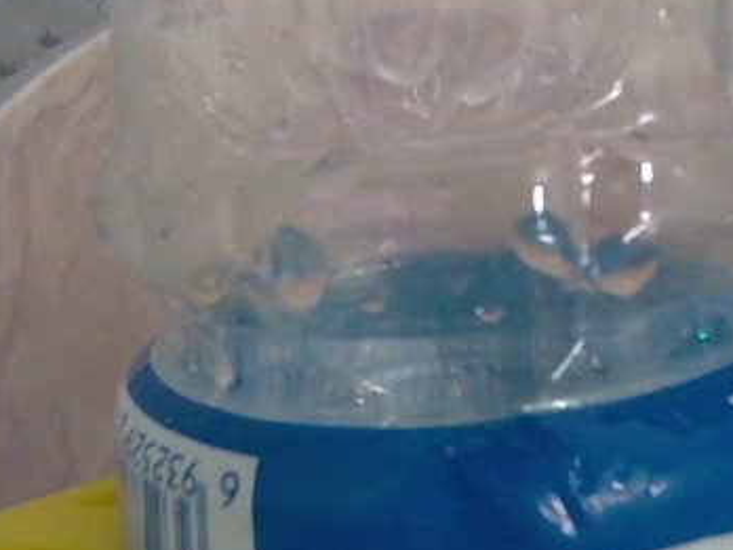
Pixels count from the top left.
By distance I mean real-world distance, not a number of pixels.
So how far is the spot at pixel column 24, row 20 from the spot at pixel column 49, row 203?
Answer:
about 9.5 inches
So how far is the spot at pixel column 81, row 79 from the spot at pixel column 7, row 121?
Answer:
about 0.9 inches
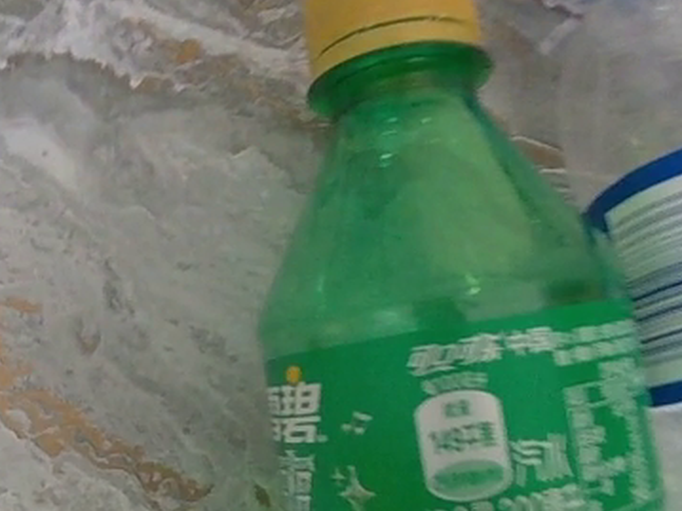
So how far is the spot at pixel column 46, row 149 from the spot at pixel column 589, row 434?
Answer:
about 4.5 inches
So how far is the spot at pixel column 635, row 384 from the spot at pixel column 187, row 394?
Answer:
about 3.3 inches
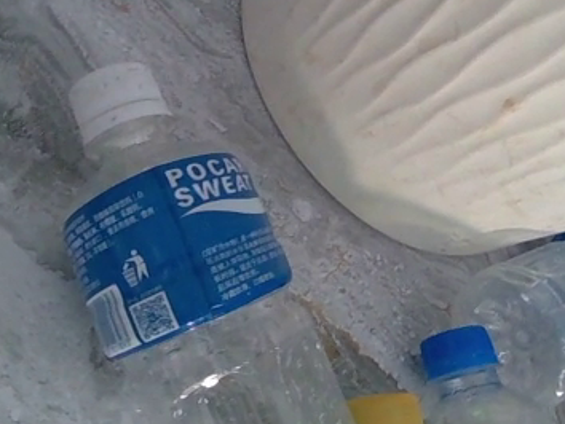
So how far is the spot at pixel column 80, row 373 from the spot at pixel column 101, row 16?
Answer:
about 5.7 inches
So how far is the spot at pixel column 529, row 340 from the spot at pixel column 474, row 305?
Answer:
about 1.1 inches
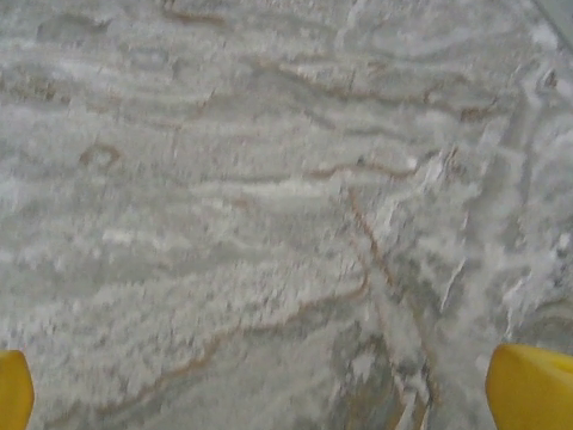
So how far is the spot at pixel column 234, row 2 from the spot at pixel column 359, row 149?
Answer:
about 4.2 inches
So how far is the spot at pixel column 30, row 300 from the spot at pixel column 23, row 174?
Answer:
about 2.0 inches
